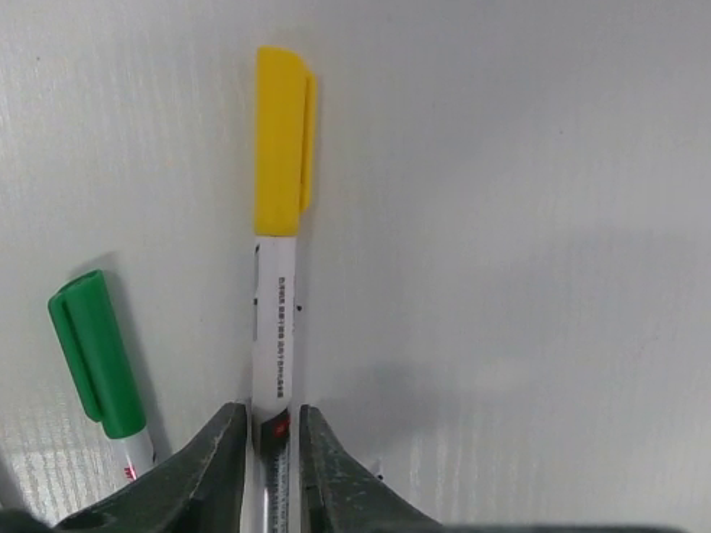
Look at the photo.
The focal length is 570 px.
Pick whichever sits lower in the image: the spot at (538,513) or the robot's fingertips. the spot at (538,513)
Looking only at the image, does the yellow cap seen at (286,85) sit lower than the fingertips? no
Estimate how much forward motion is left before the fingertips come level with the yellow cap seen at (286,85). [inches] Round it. 2 in
